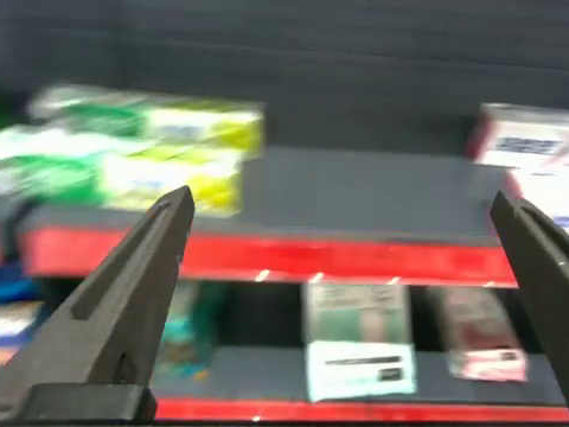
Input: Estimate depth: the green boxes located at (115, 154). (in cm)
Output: 34.2 centimetres
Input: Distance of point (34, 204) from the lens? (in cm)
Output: 36.7 centimetres
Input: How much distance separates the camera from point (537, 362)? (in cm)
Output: 69.0 centimetres
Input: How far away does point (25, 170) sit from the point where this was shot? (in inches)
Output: 13.7 inches
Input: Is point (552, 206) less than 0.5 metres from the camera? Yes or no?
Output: yes
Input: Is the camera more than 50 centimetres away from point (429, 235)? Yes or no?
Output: no
